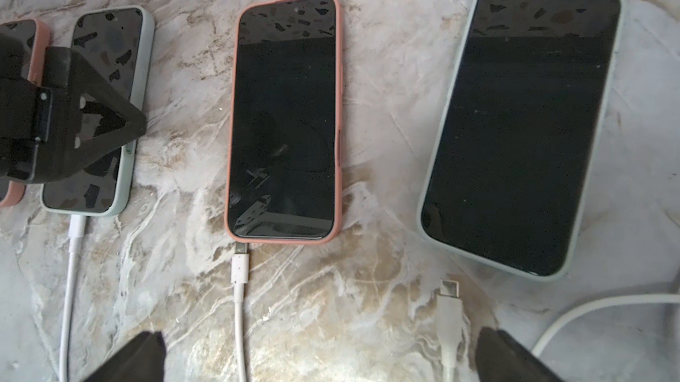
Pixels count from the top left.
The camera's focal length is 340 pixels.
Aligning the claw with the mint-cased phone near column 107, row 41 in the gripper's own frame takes 17 centimeters left and 4 centimeters up.
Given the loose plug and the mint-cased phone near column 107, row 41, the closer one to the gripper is the loose plug.
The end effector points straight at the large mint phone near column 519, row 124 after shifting 10 centimeters right and 2 centimeters up.
